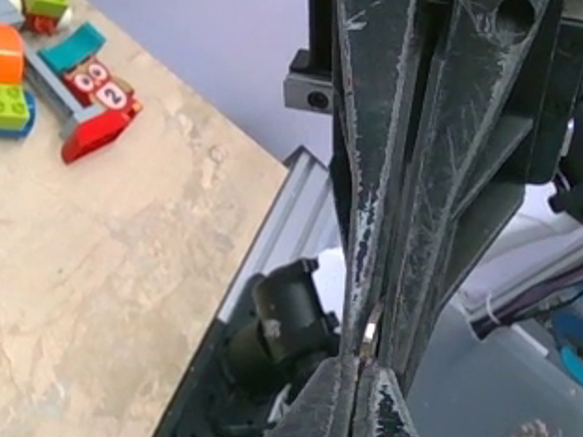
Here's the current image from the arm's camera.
> 3 inches — is the surface at <550, 4> closer than that to the camera?
no
> In the actual world, the surface at <259, 119> is how far from the surface at <550, 4>, in inches?
approx 29.5 inches
> Hey, which is nearer the camera, the surface at <377, 66> or the surface at <259, 119>?
The surface at <377, 66>, it seems.
> How far off is the surface at <112, 8> from whoever took this picture, in inches?
It's about 34.4 inches away.
> what depth is the surface at <127, 384> at
Use inches.
25.9 inches.
